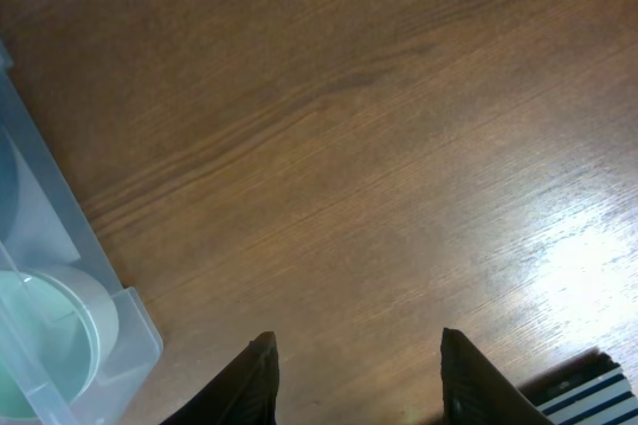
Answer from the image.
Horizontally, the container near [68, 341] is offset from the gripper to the left.
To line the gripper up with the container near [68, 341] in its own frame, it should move 22.6 cm to the left and 14.8 cm down.
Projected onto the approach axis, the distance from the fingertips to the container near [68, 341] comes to 15.9 cm.
